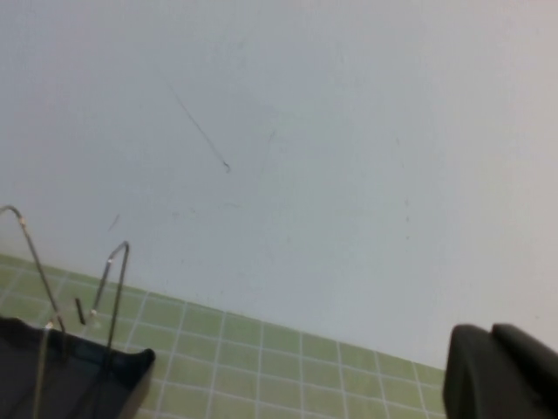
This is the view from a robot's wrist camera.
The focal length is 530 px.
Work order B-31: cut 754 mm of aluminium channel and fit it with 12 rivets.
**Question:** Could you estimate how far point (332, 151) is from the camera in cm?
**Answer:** 55.0

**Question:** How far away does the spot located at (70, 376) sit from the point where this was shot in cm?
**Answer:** 50.2

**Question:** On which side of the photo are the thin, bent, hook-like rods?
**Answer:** The left side

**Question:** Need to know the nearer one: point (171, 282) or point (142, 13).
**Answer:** point (142, 13)

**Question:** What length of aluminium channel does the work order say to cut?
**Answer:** The work order says to cut 754 mm of aluminium channel.

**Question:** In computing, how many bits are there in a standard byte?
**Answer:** A standard byte has eight bits.

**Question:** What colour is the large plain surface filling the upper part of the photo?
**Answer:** White or pale grey

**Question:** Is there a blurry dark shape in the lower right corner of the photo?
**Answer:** Yes

